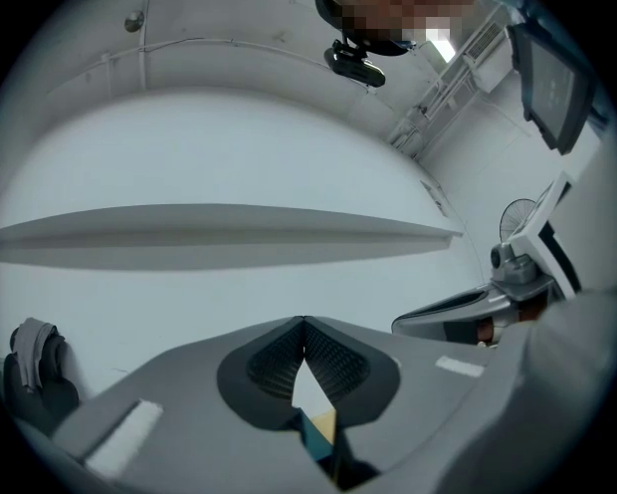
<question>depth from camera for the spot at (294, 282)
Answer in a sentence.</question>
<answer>The spot at (294, 282) has a depth from the camera of 573 millimeters.</answer>
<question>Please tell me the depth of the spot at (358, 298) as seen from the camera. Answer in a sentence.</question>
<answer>The spot at (358, 298) appears at a camera distance of 656 millimeters.</answer>
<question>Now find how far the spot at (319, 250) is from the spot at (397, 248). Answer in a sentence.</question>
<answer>The actual distance between the spot at (397, 248) and the spot at (319, 250) is close to 625 millimeters.</answer>
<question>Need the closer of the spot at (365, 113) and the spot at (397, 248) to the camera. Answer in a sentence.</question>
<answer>The spot at (365, 113) and the spot at (397, 248) differ in depth, and the closer of them is the spot at (397, 248).</answer>
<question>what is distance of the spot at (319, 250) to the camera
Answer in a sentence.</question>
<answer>Measured from the camera, the spot at (319, 250) is 685 millimeters away.</answer>
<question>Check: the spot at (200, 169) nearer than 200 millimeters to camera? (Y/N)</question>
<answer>N</answer>
